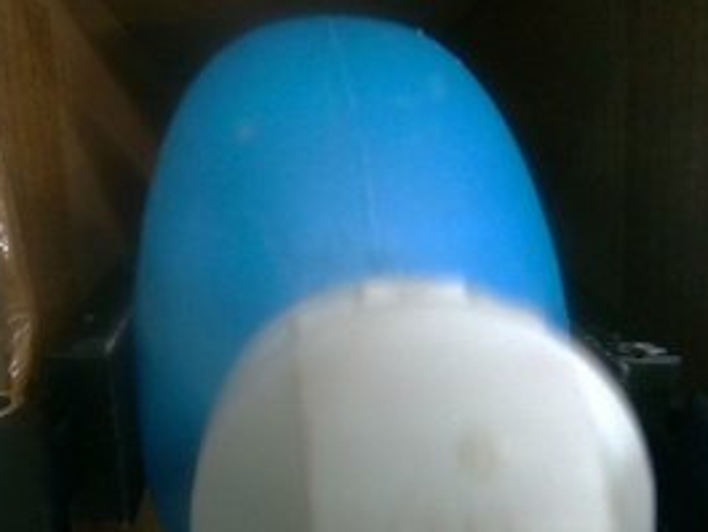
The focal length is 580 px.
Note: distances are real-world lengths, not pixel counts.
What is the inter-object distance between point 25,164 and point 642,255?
0.289 ft

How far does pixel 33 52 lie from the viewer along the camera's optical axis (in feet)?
0.255

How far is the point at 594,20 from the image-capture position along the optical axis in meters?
0.108

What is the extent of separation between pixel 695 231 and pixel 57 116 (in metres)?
0.096

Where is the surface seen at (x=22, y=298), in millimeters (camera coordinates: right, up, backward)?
(-38, -4, -61)

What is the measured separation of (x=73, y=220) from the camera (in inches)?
3.03

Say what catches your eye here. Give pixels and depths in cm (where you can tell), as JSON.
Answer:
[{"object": "blue rounded bottle", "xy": [337, 207]}, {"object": "white cap", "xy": [426, 447], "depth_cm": 5.4}]

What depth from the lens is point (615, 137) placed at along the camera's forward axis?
105 mm

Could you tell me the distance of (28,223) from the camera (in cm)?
7.3

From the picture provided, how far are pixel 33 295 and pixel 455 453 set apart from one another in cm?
5.0

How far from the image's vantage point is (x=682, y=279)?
86 mm

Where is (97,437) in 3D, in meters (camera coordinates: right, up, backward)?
(-0.032, -0.022, -0.069)

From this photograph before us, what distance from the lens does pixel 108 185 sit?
93mm

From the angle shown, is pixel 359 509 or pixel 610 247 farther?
pixel 610 247

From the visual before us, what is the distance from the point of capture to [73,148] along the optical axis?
0.091 m

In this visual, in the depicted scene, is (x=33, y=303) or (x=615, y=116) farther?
(x=615, y=116)

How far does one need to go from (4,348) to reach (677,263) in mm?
95

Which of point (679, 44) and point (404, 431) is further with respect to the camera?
point (679, 44)
